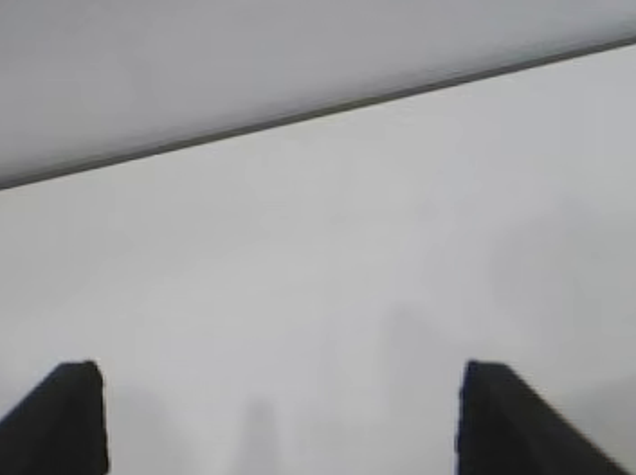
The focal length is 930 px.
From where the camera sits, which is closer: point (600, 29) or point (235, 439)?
point (235, 439)

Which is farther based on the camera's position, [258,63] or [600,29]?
[600,29]

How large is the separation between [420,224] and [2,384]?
0.483ft

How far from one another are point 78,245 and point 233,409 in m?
0.074

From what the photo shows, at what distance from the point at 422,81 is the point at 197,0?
0.119 m

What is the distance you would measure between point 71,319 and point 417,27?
148 millimetres

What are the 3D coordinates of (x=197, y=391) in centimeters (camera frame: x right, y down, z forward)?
(-3.8, 4.9, 29.5)

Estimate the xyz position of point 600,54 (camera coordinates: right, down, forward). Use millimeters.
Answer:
(107, -70, 358)

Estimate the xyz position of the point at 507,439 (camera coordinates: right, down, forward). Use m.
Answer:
(0.021, 0.022, 0.104)

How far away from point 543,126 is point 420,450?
128mm

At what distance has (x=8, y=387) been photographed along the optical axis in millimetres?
287

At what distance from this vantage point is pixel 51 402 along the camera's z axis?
10.5 cm

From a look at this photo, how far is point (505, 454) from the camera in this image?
10.5cm

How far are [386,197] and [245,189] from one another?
0.162 ft

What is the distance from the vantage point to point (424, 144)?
335 mm

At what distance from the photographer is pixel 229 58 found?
29.3 cm

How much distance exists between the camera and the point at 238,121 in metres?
0.333

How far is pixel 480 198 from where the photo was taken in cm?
33.1

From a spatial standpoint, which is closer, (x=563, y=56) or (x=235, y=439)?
(x=235, y=439)

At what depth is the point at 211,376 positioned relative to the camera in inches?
11.70

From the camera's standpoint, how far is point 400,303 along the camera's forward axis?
0.314 metres
